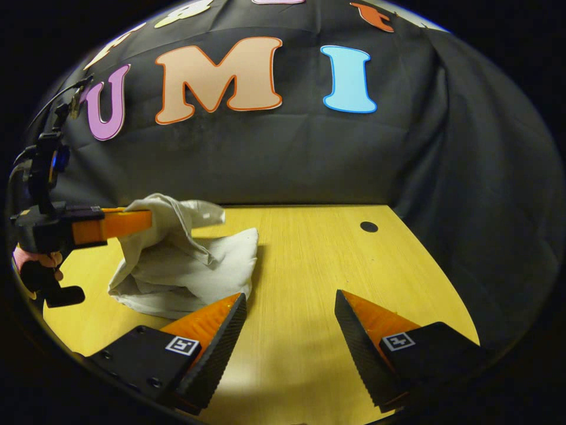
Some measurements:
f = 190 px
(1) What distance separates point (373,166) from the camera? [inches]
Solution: around 21.3 in
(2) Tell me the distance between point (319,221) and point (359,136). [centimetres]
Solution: around 31.7 cm
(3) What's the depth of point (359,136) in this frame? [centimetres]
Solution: around 48.9 cm
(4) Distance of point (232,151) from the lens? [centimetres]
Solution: around 52.9 cm
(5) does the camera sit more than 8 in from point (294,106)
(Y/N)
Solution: Y
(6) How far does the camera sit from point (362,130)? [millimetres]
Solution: around 476 mm
